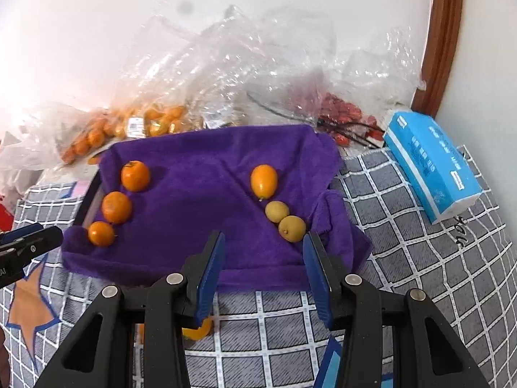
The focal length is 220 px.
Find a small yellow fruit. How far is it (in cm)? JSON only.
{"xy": [276, 211], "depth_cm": 23.1}
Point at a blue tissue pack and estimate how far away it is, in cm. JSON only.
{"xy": [441, 178], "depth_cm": 19.8}
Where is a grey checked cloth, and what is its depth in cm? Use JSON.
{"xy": [262, 353], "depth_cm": 15.2}
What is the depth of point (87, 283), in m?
0.186
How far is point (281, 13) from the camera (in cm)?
32.2
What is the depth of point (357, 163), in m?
0.291
